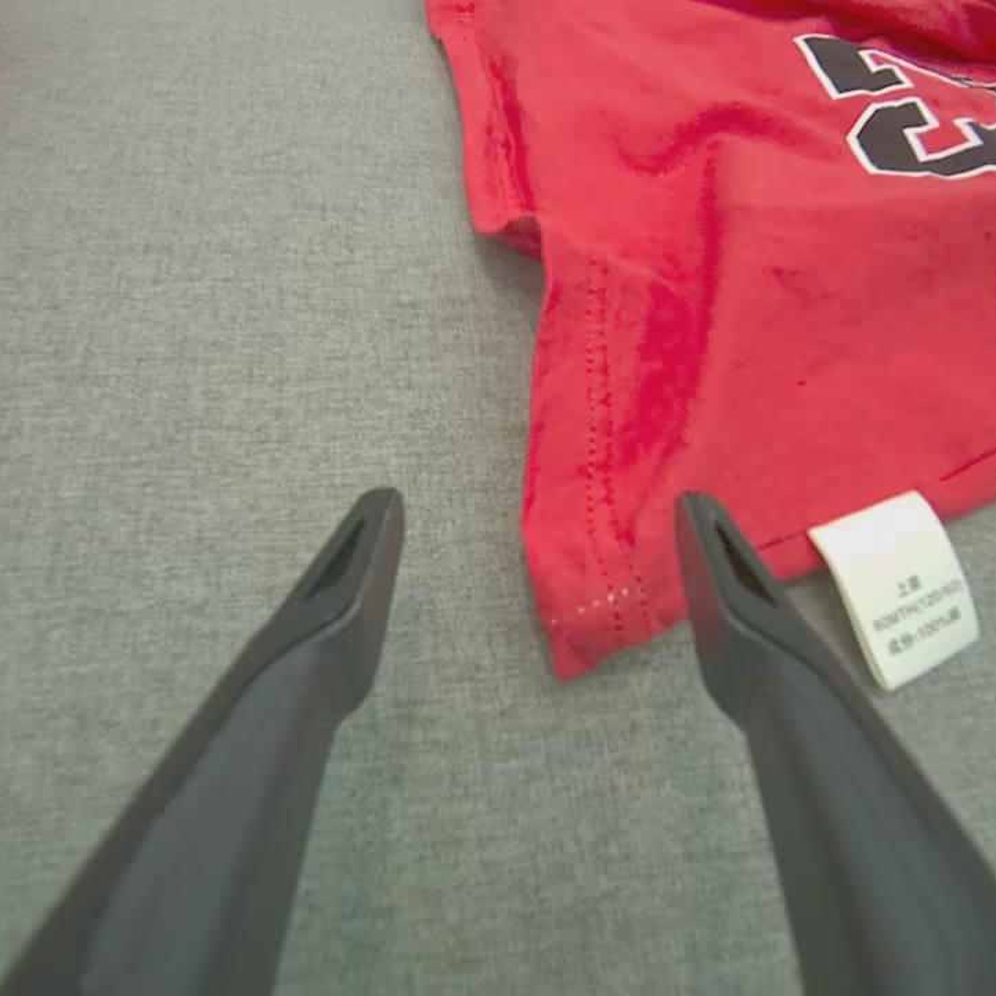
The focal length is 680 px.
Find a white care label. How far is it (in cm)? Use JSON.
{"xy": [901, 587], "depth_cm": 12.6}
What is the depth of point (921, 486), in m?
0.14
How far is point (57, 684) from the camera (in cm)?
10.7
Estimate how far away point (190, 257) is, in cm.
15.9
